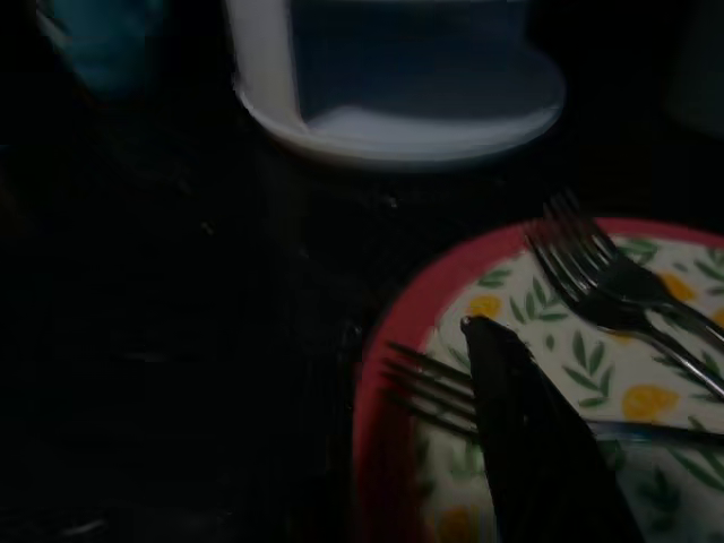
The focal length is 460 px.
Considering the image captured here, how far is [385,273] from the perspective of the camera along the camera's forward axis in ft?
0.68

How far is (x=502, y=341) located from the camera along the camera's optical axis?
0.10 meters

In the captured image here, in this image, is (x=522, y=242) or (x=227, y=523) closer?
(x=227, y=523)

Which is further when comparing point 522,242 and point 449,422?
point 522,242

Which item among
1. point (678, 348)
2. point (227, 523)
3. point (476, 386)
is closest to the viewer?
point (476, 386)

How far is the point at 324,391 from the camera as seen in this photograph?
16.1cm

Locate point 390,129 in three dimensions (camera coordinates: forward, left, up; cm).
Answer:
(28.3, -1.5, 8.7)

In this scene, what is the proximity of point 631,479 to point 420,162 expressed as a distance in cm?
19.6

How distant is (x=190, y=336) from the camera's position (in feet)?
0.58

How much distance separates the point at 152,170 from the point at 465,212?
18.1 centimetres

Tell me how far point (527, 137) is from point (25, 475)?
0.30 metres

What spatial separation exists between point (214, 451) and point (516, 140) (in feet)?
0.83

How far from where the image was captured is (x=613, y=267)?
18.4 cm

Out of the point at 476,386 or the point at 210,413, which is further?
the point at 210,413

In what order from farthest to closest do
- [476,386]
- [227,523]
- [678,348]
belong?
[678,348]
[227,523]
[476,386]

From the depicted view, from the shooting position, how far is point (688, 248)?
0.632 feet

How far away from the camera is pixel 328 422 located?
0.15 meters

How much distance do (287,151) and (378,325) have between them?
0.16 meters

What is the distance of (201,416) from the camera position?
15.3cm

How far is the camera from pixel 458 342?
0.494ft

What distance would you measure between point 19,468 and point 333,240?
144 millimetres

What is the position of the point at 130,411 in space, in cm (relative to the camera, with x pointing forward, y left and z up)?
(15.3, 7.8, -4.7)

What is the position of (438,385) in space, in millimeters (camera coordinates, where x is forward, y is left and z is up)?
(138, -22, -34)
